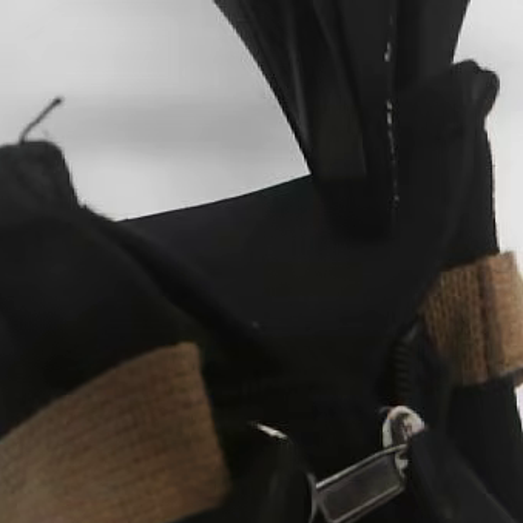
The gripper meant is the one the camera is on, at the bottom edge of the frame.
Measured left/right from the fingertips, the zipper at (400, 361) sits 1 cm right.
